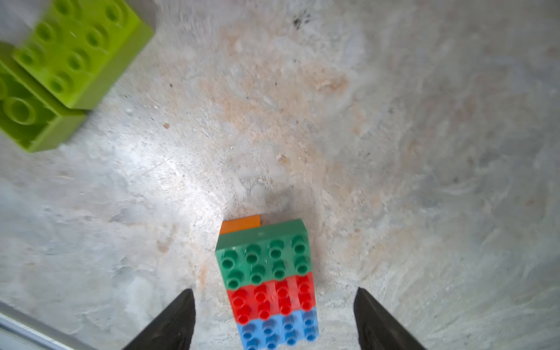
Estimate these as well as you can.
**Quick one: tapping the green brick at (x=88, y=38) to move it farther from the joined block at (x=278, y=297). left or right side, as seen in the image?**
Right.

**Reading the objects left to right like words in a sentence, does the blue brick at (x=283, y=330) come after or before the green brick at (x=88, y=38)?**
After.

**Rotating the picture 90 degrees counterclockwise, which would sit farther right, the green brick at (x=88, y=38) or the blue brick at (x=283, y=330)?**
The blue brick.

